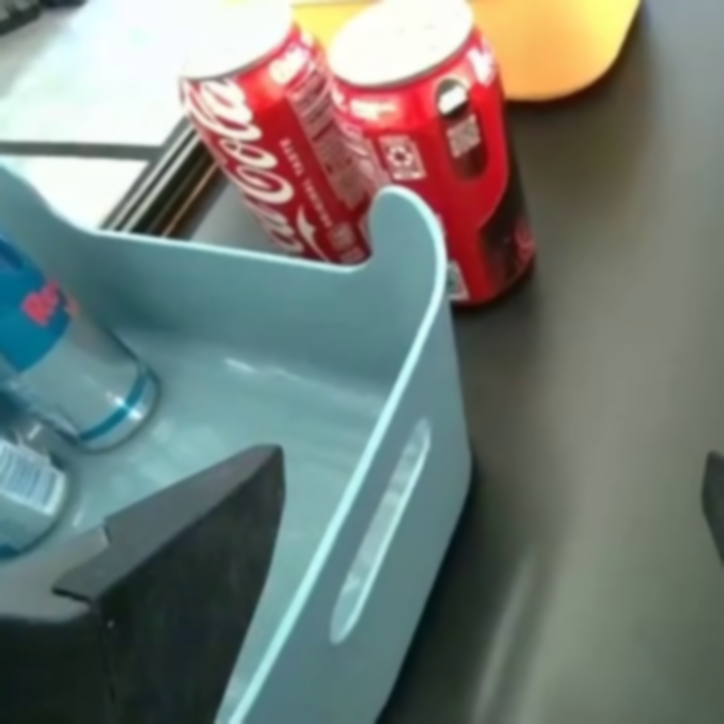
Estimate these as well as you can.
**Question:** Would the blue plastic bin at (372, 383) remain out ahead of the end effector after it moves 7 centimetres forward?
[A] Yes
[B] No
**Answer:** A

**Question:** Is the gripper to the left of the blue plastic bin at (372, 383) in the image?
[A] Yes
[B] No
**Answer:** B

